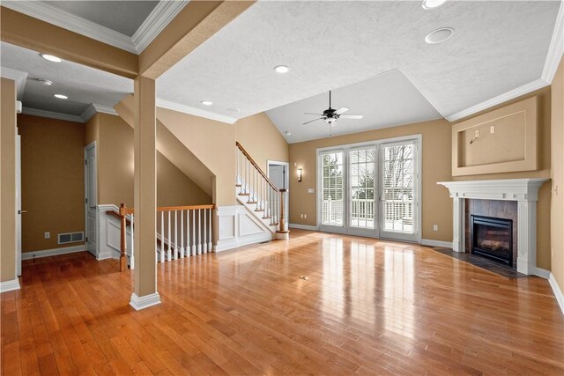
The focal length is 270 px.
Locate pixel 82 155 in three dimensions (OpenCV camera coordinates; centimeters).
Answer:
(-412, -67, 563)

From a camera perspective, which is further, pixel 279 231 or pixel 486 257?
pixel 279 231

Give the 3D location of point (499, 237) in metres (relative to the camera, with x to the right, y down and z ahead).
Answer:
(3.82, 0.87, 4.79)

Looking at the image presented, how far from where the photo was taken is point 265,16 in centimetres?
235

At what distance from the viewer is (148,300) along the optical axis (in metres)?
2.96

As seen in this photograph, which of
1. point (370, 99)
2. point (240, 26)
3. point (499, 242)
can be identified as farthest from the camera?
point (370, 99)

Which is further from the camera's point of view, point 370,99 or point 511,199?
point 370,99

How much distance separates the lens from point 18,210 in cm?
380

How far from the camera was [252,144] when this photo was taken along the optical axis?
7.77 metres

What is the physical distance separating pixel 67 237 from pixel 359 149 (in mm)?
6934

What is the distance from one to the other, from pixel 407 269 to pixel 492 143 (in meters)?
2.69

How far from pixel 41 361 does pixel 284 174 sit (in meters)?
7.48

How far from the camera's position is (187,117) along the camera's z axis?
5.09 meters

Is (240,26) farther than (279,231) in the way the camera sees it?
No

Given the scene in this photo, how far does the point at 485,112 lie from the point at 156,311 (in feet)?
19.6

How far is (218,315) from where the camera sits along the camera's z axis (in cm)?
275

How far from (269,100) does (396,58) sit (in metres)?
2.13

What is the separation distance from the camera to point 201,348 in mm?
2193

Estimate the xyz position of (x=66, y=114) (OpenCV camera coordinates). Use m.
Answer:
(-4.19, -1.44, 5.30)

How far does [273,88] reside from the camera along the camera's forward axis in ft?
13.2

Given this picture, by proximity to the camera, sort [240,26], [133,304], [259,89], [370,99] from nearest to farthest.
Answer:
[240,26], [133,304], [259,89], [370,99]

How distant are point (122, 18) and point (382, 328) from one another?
3.75 m

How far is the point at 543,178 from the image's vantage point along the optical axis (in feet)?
12.8
